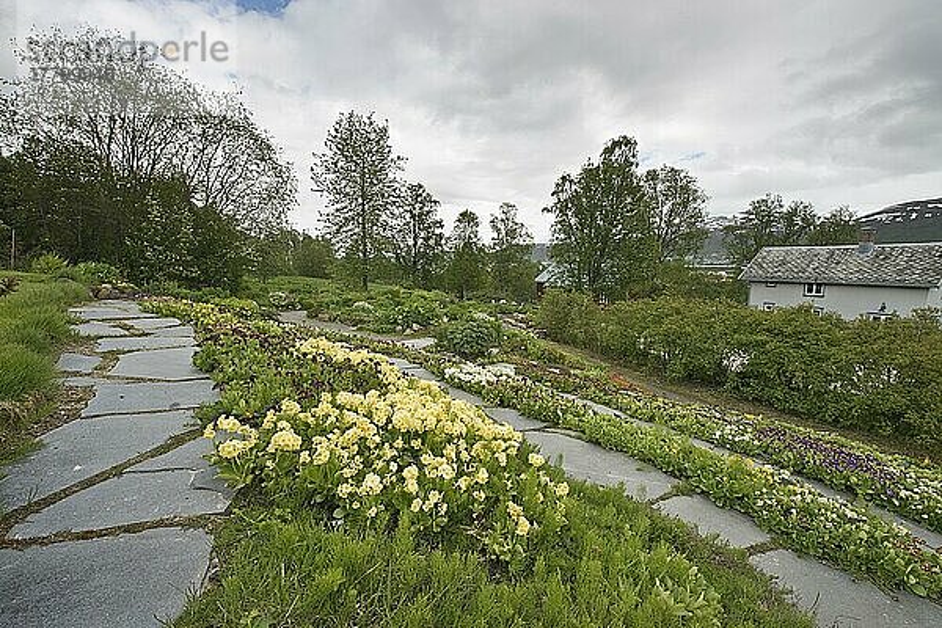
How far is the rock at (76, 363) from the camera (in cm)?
326.4
